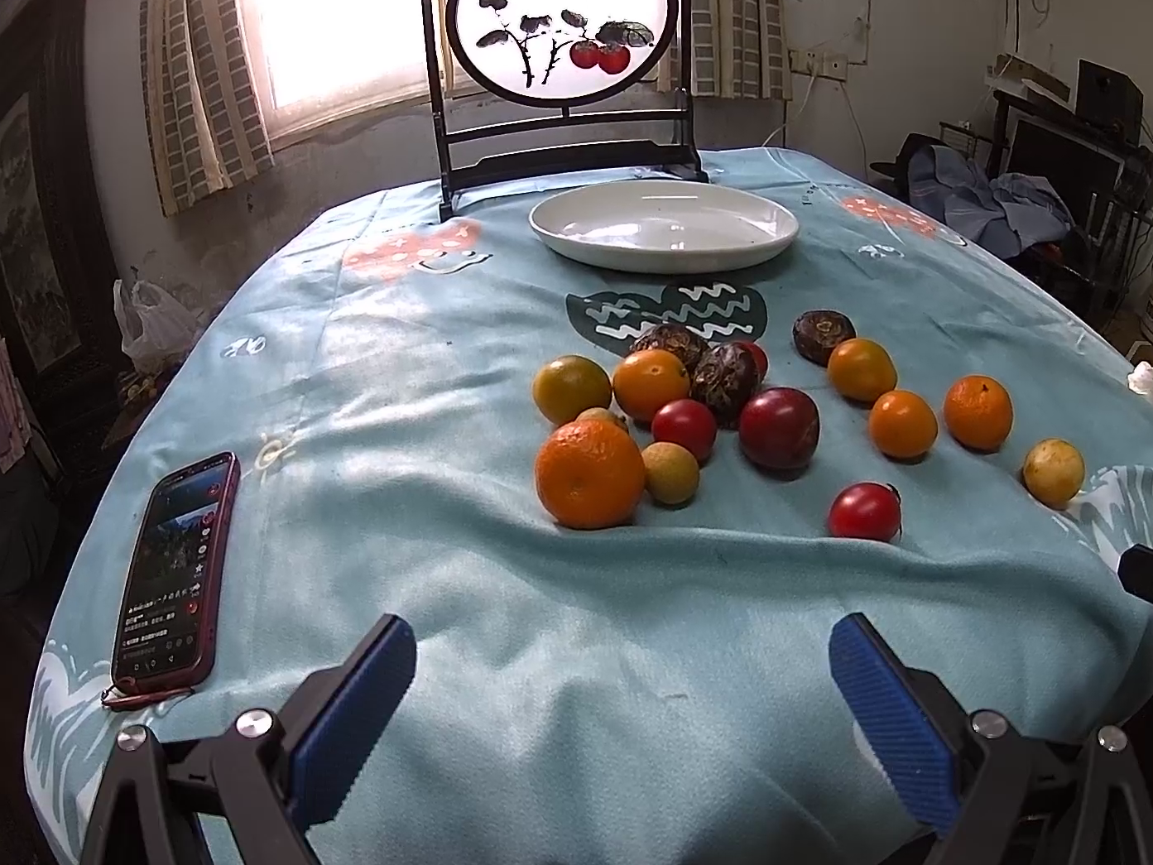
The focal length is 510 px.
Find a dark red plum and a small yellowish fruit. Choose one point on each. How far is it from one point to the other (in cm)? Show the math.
Dark red plum: at (778, 429), depth ≈ 22.1 cm
Small yellowish fruit: at (670, 473), depth ≈ 21.8 cm
Offset in the image plane ≈ 5.3 cm
Depth offset = 22.1 - 21.8 = 0.3 cm
Straight-line distance = √(offset in the image plane² + depth offset²) = √(5.3² + 0.3²) = 5.3 cm
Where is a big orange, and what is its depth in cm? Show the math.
Position in the image: (590, 473)
Edges: (561, 425), (618, 524)
Size in pixels = √((618 - 561)² + (524 - 425)²) = 114 px
True size ≈ 4.6 cm
Depth = focal length × true size / size in pixels = 510 × 4.6 / 114 = 20.6 cm
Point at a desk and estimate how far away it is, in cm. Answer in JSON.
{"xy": [455, 359], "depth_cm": 32.0}
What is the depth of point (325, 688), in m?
0.075
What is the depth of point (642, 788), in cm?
12.7
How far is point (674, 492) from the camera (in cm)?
21.9
